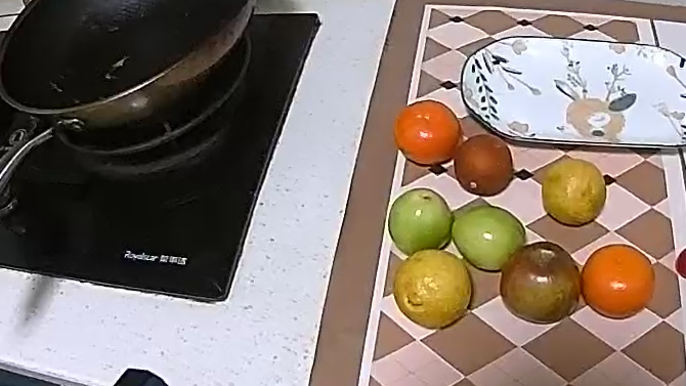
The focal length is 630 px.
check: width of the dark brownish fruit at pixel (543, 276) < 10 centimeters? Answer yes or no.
yes
